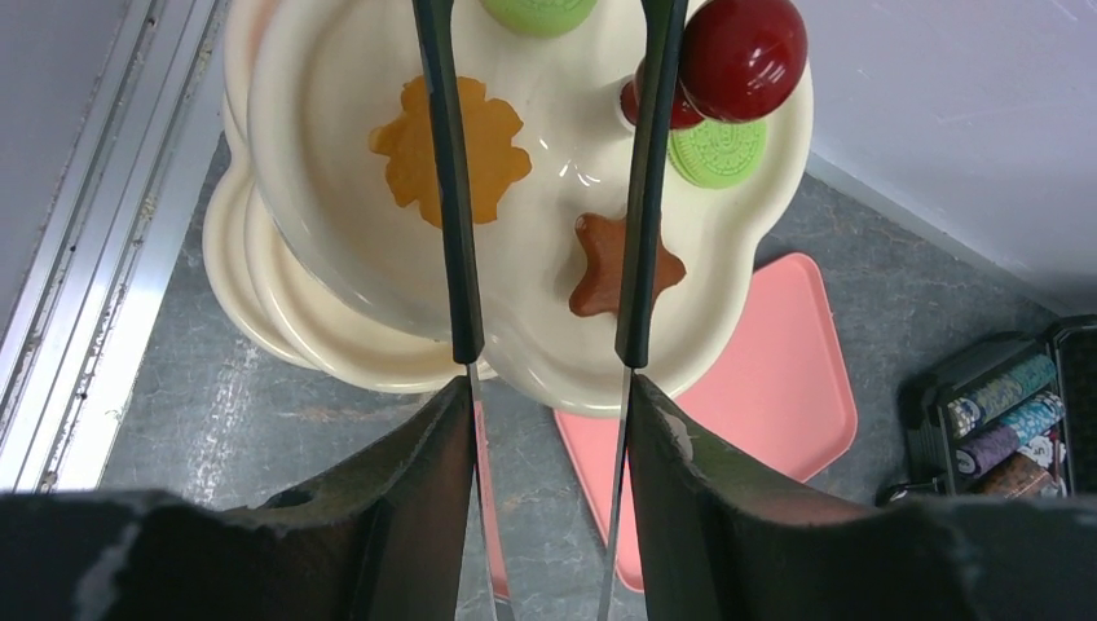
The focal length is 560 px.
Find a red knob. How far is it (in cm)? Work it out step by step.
Pixel: (744, 39)
Opposite edges: (681, 61), (805, 61)
Apparent span = 805 - 681 = 124 px
True span ≈ 2.6 cm
Distance = focal length * true span / apparent span = 560 * 2.6 / 124 = 11.7 cm
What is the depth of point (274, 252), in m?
0.239
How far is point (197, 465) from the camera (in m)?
0.357
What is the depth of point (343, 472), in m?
0.084
